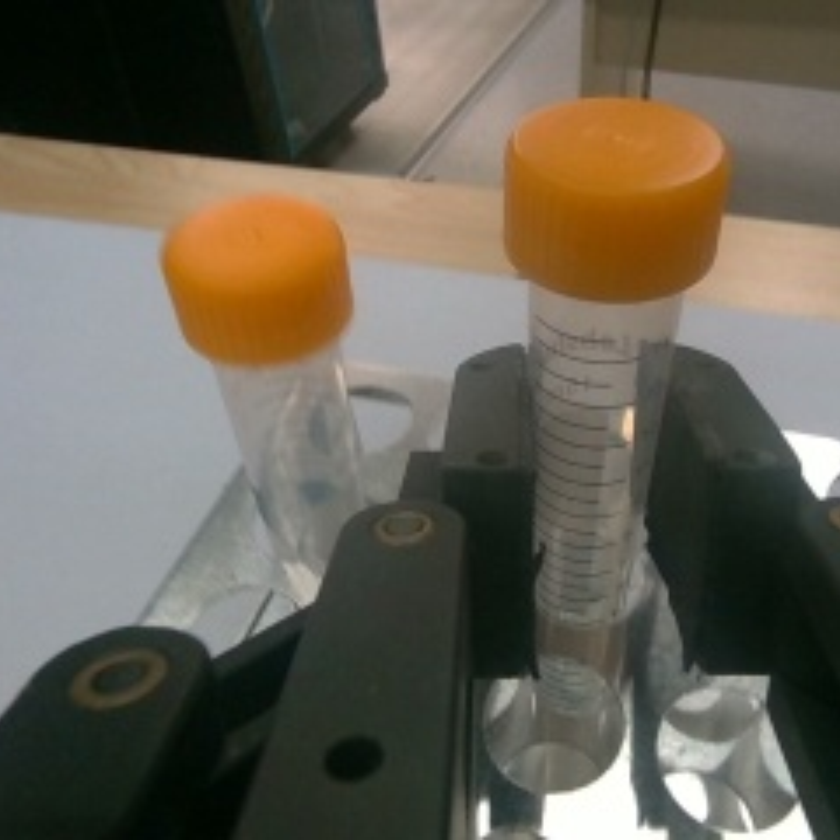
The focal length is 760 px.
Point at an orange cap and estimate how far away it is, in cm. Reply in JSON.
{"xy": [614, 162], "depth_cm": 6.1}
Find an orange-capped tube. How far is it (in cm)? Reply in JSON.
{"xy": [253, 264], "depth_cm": 8.6}
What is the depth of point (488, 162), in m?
1.804
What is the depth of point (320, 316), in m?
0.089
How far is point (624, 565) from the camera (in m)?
0.096
